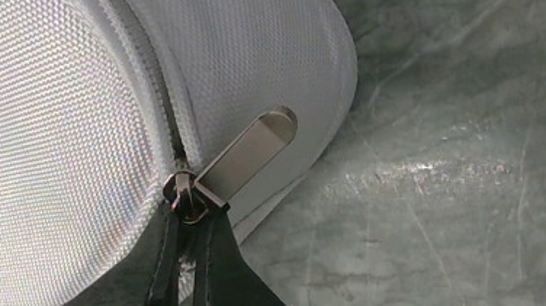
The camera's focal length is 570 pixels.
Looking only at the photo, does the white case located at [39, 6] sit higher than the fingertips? yes
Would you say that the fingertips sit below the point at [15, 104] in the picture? yes
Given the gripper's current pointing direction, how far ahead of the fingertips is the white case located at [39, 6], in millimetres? 26
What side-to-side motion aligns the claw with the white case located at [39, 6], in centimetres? left 3
